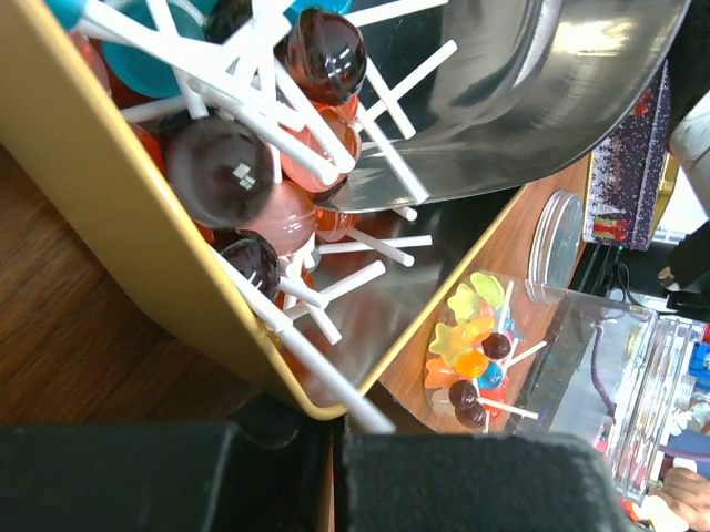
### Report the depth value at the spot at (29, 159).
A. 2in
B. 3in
B. 3in

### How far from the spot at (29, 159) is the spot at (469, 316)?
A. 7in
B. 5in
A. 7in

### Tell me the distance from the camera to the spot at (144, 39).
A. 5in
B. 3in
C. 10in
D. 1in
B. 3in

